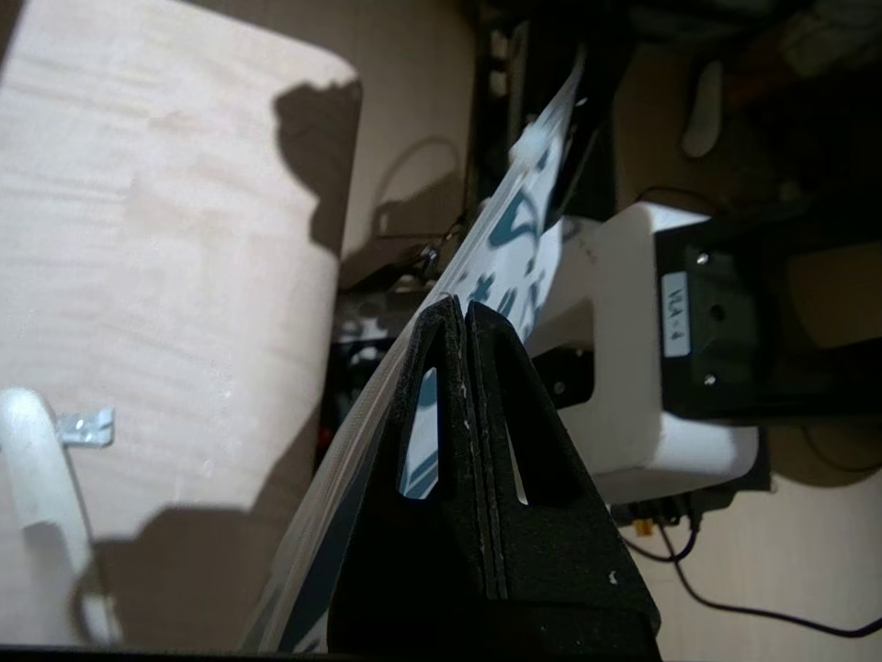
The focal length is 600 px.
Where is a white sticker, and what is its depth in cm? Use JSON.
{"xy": [676, 302], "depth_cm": 27.5}
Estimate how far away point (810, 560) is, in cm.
143.0
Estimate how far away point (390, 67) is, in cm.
129.7
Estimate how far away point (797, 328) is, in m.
0.279
